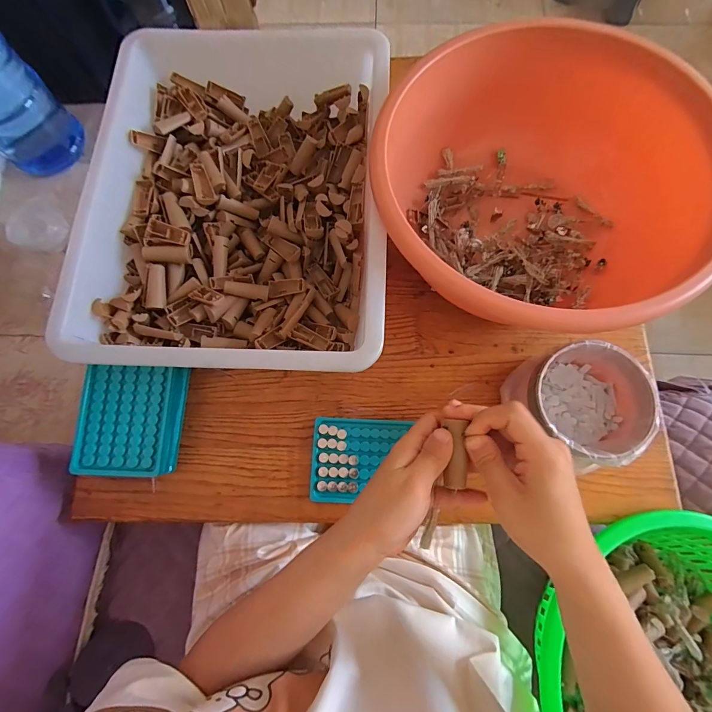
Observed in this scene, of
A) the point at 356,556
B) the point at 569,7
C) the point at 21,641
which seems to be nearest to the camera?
the point at 356,556

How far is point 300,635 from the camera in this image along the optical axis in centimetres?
27.6

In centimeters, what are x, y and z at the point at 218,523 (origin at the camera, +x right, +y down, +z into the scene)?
(-16.1, 19.6, 42.5)

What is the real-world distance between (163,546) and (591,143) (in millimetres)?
754

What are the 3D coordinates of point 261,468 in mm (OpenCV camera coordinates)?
(-112, 134, 429)

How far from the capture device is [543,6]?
1250 mm

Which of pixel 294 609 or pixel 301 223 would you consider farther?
pixel 301 223

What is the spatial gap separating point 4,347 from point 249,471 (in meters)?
1.079

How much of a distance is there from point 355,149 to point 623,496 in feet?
1.675

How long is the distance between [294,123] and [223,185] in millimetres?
145

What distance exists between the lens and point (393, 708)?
0.256 metres

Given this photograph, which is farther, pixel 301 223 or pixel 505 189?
pixel 505 189

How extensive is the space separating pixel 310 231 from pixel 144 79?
0.923ft

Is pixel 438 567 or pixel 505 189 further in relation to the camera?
pixel 505 189

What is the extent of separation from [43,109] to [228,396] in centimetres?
116.5

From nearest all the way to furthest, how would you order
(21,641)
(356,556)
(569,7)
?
(356,556)
(21,641)
(569,7)

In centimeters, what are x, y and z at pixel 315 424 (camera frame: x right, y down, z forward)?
(-4.8, 8.2, 43.2)

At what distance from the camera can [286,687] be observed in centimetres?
25.5

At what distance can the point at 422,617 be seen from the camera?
34.0 cm

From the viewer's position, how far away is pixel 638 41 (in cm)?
36.6

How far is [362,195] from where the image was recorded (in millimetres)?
411

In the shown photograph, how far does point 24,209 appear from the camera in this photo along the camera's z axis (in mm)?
991

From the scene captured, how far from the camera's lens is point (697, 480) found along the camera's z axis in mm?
497
